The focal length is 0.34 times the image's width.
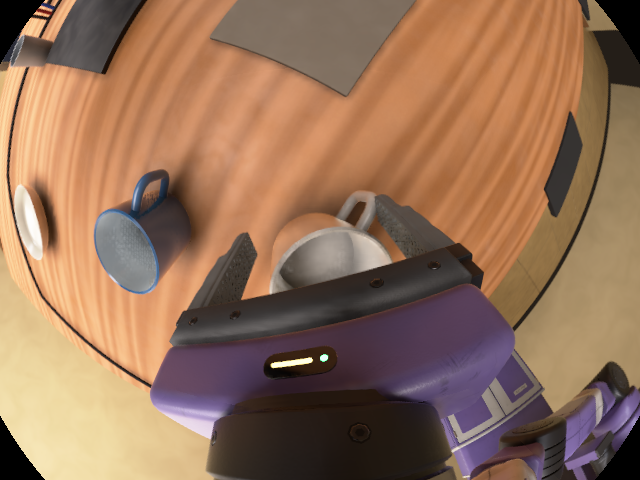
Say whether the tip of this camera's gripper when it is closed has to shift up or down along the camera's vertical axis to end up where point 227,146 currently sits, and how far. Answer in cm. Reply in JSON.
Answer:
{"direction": "up", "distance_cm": 9.3}

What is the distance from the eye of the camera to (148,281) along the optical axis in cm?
19.9

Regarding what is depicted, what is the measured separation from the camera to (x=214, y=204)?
9.55 inches

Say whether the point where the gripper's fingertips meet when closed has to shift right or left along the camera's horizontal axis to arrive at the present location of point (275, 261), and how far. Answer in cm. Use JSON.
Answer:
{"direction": "left", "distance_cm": 3.0}

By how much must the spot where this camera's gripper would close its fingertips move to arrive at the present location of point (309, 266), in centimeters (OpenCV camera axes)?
(-0.7, 4.4, 8.3)

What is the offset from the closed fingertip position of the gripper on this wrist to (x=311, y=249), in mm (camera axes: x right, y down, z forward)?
(-4, 23, 78)

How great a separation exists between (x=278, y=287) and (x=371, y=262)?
10.0 centimetres

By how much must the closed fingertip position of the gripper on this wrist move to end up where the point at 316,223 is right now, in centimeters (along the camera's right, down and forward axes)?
(0.3, -0.3, 0.2)

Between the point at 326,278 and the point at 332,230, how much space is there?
12.8 centimetres

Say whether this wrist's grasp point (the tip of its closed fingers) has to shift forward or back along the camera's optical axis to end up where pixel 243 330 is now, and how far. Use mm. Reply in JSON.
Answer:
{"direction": "back", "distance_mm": 121}

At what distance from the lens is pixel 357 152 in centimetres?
23.4

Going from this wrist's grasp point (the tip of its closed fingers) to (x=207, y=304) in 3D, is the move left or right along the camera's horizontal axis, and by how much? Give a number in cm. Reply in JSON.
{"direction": "left", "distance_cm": 5.3}

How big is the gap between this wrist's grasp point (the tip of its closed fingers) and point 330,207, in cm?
8.0

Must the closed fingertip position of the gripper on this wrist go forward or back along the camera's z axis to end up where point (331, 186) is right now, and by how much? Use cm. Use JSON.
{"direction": "forward", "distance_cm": 6.3}

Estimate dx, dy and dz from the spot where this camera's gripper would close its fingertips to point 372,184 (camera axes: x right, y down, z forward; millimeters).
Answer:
(68, -55, 66)

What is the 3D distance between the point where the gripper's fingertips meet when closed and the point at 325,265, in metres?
0.098

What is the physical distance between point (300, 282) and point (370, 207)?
0.139 metres

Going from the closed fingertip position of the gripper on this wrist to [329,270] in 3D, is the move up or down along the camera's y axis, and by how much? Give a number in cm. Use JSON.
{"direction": "down", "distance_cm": 5.0}

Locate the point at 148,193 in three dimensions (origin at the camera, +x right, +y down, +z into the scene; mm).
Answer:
(-204, -55, 202)

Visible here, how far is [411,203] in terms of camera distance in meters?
0.266
